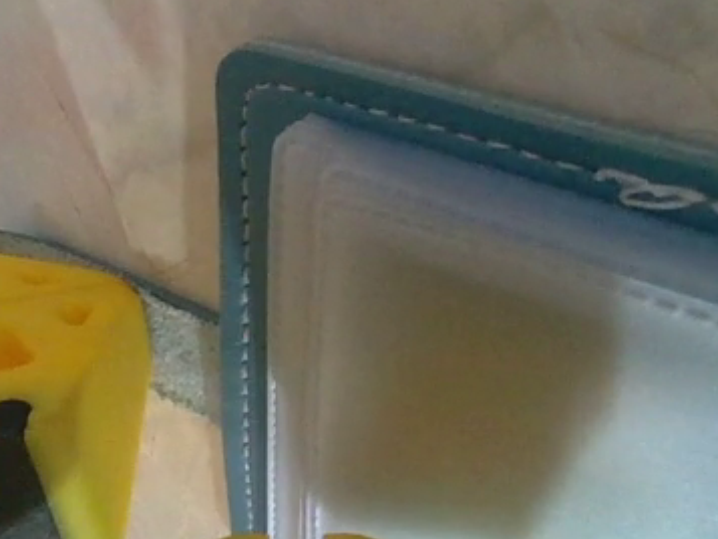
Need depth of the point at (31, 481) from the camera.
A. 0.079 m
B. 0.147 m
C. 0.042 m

A.

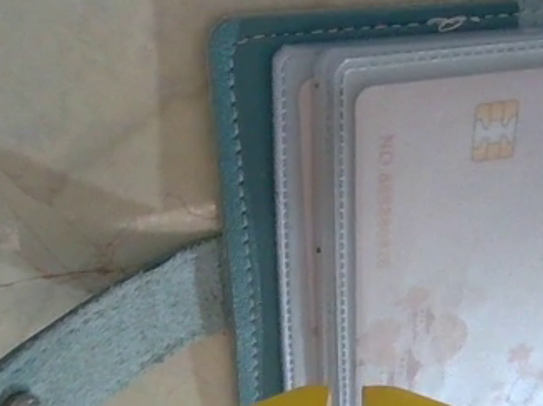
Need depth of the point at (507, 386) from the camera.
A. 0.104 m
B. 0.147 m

B.

